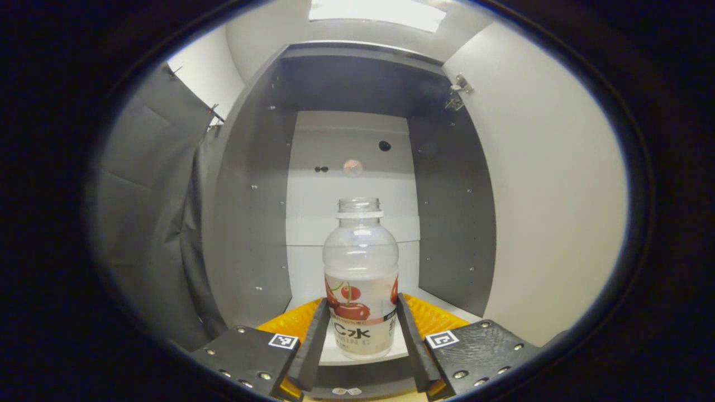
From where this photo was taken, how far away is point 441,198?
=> 387 millimetres
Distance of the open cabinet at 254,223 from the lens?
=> 233 millimetres
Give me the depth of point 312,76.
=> 332 millimetres
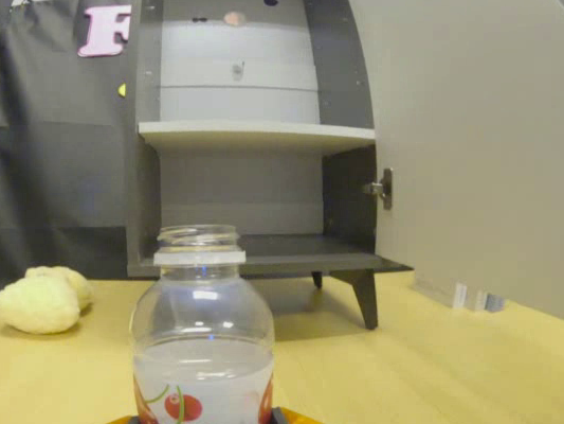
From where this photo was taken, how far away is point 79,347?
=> 384 millimetres
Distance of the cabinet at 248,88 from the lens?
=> 742 millimetres
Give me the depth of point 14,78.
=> 897 millimetres
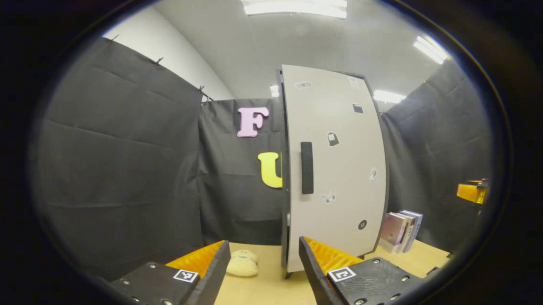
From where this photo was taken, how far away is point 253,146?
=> 1321 millimetres
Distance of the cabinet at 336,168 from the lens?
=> 460 millimetres
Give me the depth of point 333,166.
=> 461 millimetres
